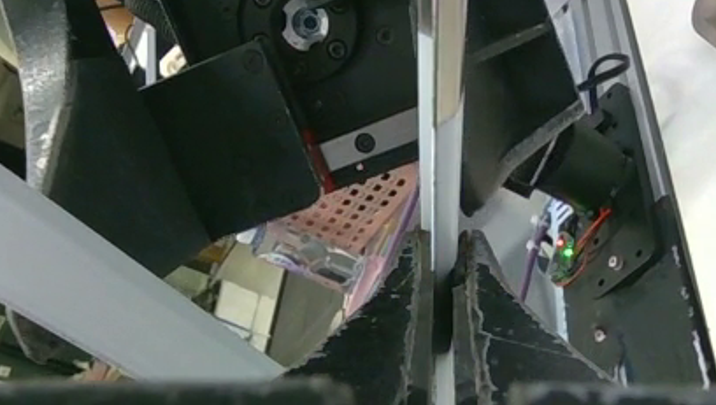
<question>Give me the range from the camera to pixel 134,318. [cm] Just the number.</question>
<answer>13.7</answer>
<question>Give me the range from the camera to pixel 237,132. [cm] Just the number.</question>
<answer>22.3</answer>
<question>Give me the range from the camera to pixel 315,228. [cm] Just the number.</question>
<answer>104.4</answer>
